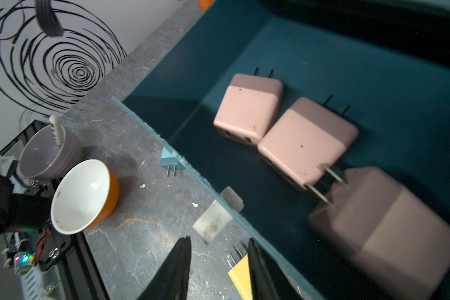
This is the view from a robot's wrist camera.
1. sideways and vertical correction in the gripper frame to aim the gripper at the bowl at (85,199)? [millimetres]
262 millimetres to the left, then 138 millimetres down
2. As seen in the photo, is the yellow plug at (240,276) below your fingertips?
Yes
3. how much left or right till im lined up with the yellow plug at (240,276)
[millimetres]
25 millimetres to the right
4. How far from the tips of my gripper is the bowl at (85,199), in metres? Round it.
Around 0.35 metres
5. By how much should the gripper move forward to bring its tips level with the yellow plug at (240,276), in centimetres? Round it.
Around 6 centimetres
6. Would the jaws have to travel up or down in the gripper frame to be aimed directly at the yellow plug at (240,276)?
Down
